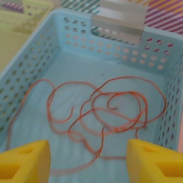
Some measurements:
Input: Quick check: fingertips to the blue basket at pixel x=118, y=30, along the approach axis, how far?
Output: The blue basket at pixel x=118, y=30 is 23.3cm ahead.
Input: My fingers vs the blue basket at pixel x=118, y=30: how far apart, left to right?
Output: Around 4.8cm to the right.
